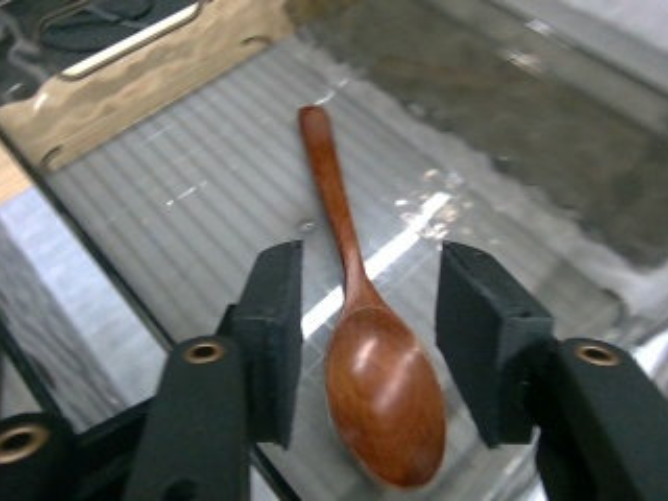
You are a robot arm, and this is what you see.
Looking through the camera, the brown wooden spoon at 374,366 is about 0.167 m away.
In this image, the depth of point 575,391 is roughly 0.062 m.
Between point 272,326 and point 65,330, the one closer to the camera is point 272,326.
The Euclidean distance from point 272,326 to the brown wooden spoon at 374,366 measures 0.100 m.
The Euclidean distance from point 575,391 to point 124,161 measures 0.231 m.
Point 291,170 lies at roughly 0.229 m from the camera.
